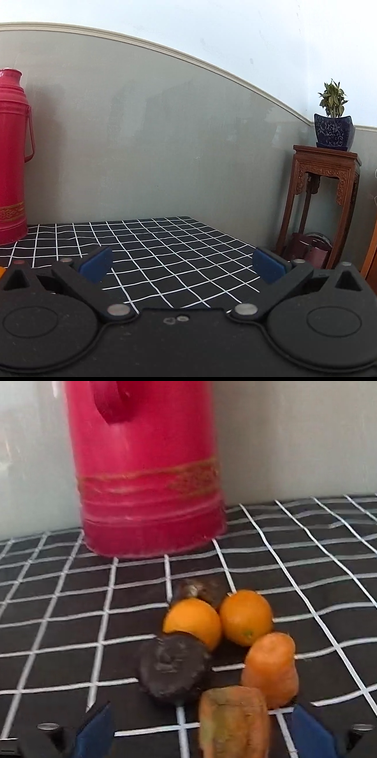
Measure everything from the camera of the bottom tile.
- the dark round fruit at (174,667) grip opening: 3.4 centimetres
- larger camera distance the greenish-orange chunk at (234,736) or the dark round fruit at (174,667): the dark round fruit
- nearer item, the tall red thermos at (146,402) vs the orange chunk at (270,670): the orange chunk
